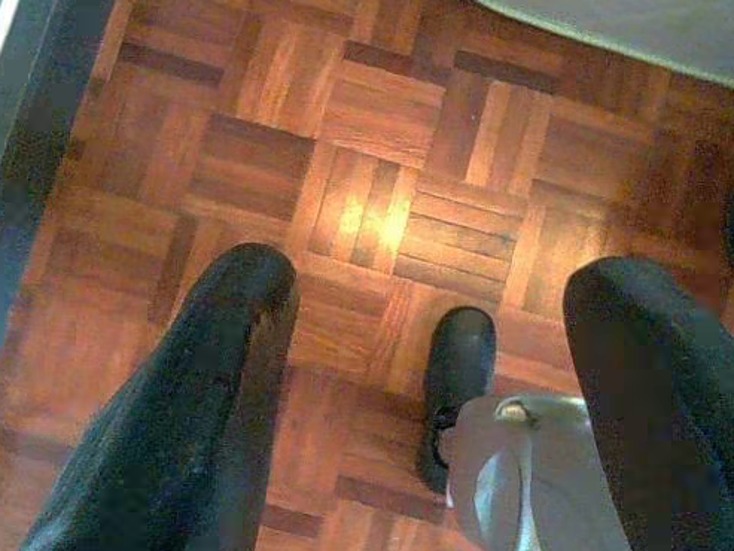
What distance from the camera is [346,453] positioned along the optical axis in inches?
25.92

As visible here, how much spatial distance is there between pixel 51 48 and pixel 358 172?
13.27 inches

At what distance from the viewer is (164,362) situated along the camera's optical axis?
0.230 ft

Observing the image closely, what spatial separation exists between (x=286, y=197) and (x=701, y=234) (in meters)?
0.46

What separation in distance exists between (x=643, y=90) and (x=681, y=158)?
87mm

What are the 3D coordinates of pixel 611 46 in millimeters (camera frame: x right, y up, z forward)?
(270, 253, 650)

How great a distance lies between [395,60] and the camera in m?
0.67

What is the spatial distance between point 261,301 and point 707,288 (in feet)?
2.30

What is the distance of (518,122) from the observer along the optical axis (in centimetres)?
66.4

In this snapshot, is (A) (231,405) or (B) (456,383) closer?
(A) (231,405)

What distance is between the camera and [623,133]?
0.66 meters

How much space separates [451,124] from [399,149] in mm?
65

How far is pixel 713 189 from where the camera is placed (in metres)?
0.66

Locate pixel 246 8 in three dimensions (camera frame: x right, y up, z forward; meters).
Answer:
(-0.135, 0.301, 0.675)

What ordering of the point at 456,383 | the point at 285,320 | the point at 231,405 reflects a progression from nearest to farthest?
1. the point at 231,405
2. the point at 285,320
3. the point at 456,383

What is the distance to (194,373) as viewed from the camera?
6.7cm

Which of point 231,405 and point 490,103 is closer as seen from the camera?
point 231,405

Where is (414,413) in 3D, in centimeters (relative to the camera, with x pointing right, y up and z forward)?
(5.2, -14.7, 65.7)

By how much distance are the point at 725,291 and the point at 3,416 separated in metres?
0.79

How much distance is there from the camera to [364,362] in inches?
25.98

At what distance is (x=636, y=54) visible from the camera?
0.65 metres

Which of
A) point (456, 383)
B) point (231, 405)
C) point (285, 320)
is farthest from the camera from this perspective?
point (456, 383)
